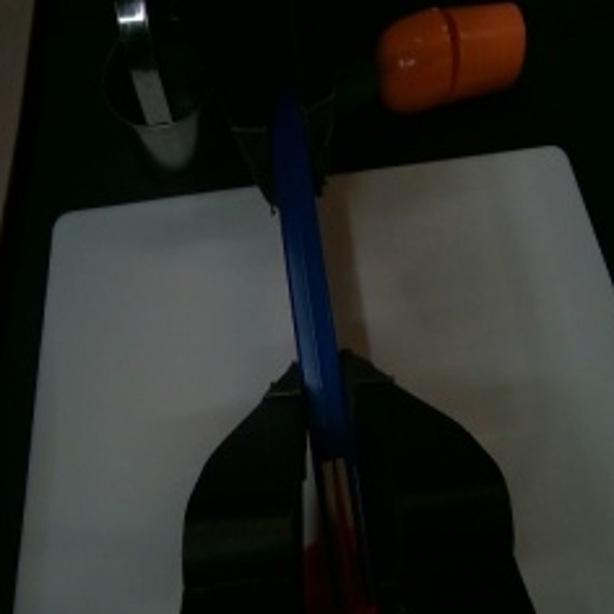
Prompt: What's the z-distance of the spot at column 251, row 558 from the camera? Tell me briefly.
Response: It's roughly 6.9 cm from the lens.

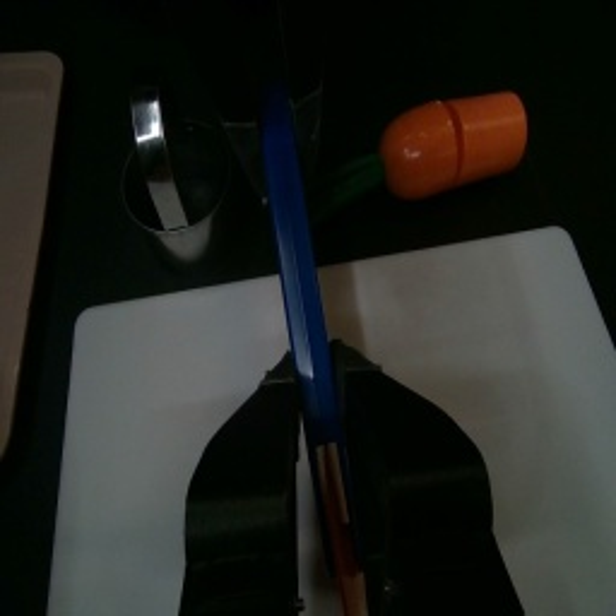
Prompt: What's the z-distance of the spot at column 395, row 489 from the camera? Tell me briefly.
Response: It's roughly 7.1 cm from the lens.

